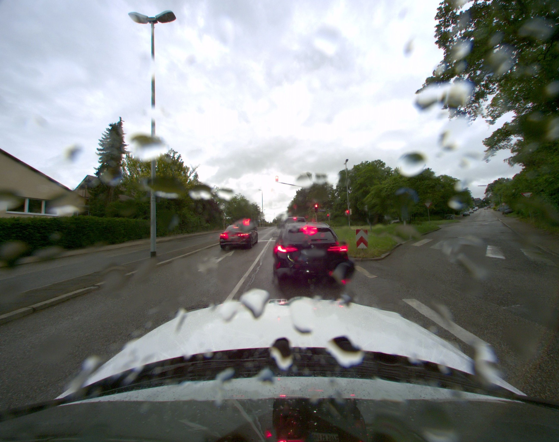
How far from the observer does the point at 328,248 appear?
4.94 m

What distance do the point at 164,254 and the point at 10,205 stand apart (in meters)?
19.5

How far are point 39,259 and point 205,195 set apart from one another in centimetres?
2746

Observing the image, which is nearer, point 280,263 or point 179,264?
point 280,263

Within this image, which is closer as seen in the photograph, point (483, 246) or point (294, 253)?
point (294, 253)

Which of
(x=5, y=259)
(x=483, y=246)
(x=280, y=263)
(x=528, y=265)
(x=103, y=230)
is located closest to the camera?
(x=280, y=263)

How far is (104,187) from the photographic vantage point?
2602 cm

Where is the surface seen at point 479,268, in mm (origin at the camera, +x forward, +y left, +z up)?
(5880, -5502, -1356)

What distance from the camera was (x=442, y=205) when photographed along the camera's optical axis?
5756cm

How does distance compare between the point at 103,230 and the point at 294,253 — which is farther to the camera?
the point at 103,230

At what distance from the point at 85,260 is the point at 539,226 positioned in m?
30.1

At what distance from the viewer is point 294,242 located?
496cm

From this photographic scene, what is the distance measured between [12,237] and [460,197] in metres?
78.5

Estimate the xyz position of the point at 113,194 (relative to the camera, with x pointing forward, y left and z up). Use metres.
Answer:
(25.58, 20.81, 3.00)

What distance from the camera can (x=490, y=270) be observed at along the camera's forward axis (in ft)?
18.6

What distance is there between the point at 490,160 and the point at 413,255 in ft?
76.3

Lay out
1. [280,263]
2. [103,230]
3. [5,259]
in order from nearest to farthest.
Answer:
[280,263], [5,259], [103,230]

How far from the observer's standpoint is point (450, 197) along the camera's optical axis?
54538 millimetres

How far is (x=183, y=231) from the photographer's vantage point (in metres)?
30.4

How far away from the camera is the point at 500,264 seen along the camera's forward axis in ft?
20.9

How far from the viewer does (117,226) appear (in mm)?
18097

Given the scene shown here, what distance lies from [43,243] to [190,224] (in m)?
20.2

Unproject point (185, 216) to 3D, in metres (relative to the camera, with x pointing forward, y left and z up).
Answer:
(31.98, 15.03, 0.46)
